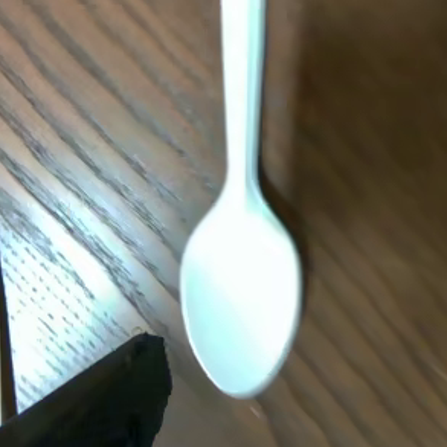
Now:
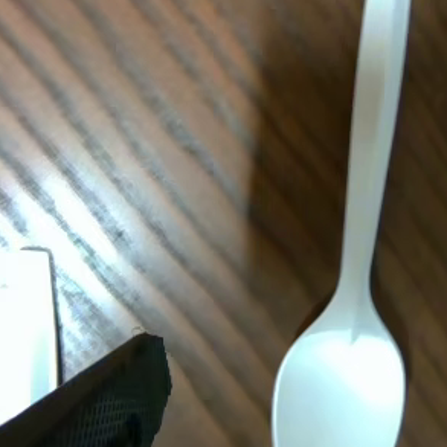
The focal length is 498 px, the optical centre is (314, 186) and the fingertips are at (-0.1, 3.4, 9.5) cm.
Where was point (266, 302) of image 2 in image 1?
[173, 205]
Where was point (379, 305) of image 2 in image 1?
[271, 200]
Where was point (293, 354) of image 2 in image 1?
[194, 246]
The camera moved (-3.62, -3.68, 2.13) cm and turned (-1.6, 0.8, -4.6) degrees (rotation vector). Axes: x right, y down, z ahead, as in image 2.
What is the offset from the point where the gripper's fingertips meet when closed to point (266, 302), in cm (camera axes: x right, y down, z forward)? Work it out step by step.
In image 1: (173, 205)
Lens distortion: small
Without the rotation = (173, 205) rotated by (1.6, -0.8, 4.6) degrees = (165, 179)
Disparity in y = 179 - 302 = -123 px
Pixels from centre = 179 - 186 = -7 px
Depth = (focal length · move down - pixels from centre · move ahead) / disparity = (498 · (-3.68) - (-7) · 2.13) / (-123) = (-1832.64 - (-14.91)) / (-123) = -1817.73 / (-123) = 14.8 cm
Right of the camera = (x - centre x) · depth / focal length = (266 - 314) · 14.8 / 498 = -1.4 cm
Down from the camera = (y - centre y) · depth / focal length = (302 - 186) · 14.8 / 498 = 3.4 cm
Offset = (right, down, depth) - fingertips = (-1.4, 3.4, 14.8) - (-0.1, 3.4, 9.5) = (-1.3, 0.0, 5.3) cm
Is that point where the fingertips would close? no
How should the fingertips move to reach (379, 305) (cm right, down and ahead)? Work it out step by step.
In image 1: (271, 200)
Lens distortion: small
Without the rotation = (271, 200) rotated by (1.6, -0.8, 4.6) degrees = (264, 182)
Disparity in y = 182 - 305 = -123 px
Pixels from centre = 182 - 186 = -4 px
Depth = (focal length · move down - pixels from centre · move ahead) / disparity = (498 · (-3.68) - (-4) · 2.13) / (-123) = (-1832.64 - (-8.52)) / (-123) = -1824.12 / (-123) = 14.8 cm
Right of the camera = (x - centre x) · depth / focal length = (379 - 314) · 14.8 / 498 = 1.9 cm
Down from the camera = (y - centre y) · depth / focal length = (305 - 186) · 14.8 / 498 = 3.5 cm
Offset = (right, down, depth) - fingertips = (1.9, 3.5, 14.8) - (-0.1, 3.4, 9.5) = (2.0, 0.1, 5.3) cm
Is that point where the fingertips would close? no
